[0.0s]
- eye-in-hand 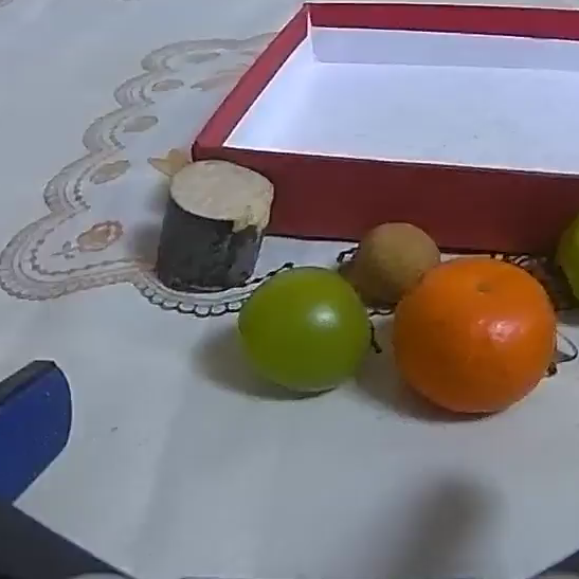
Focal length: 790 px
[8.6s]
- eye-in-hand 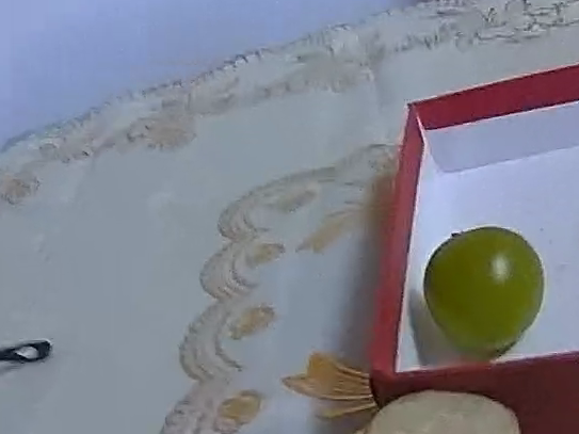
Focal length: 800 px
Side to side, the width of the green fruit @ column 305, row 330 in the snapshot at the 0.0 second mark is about 3 cm.
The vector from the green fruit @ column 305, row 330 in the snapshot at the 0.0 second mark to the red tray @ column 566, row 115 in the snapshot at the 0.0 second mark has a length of 21 cm.
